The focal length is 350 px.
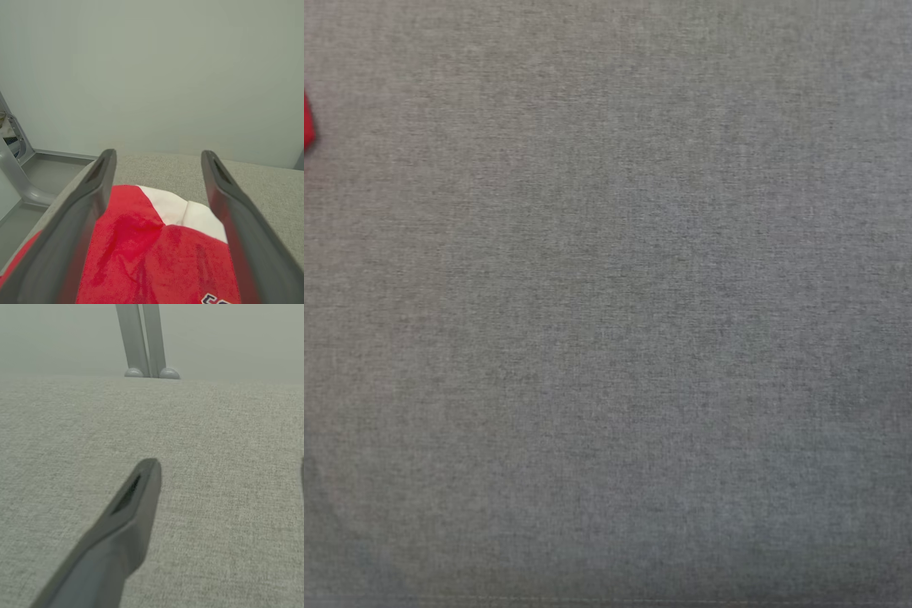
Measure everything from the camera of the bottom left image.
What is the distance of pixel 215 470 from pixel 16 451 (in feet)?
0.464

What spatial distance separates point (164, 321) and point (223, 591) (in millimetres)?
561

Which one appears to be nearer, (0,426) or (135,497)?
(135,497)

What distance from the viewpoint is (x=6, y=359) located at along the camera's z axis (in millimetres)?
778

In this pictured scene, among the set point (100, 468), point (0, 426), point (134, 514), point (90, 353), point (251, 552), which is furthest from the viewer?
point (90, 353)

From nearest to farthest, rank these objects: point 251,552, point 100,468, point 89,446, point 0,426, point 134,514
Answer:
1. point 134,514
2. point 251,552
3. point 100,468
4. point 89,446
5. point 0,426

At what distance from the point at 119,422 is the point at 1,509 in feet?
0.339

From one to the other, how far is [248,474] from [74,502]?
0.104m

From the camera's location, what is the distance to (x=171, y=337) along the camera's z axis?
644 mm

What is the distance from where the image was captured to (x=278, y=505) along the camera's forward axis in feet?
0.616

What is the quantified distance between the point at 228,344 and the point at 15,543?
1.731 ft

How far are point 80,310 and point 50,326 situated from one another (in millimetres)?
77

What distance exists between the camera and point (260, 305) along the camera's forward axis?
556mm

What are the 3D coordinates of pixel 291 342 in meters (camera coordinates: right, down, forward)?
(0.242, -0.199, 0.576)

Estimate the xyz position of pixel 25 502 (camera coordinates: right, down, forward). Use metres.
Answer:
(-0.071, 0.026, 0.220)

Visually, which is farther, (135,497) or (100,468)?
(100,468)

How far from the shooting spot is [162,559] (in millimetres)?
173

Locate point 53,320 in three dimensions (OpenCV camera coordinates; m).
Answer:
(-0.182, -0.255, 0.690)

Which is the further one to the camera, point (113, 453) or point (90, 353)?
point (90, 353)

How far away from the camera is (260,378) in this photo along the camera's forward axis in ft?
2.076

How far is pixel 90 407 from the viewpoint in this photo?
0.312m

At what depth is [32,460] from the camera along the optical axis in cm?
25.3

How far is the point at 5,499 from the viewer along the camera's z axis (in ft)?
0.732
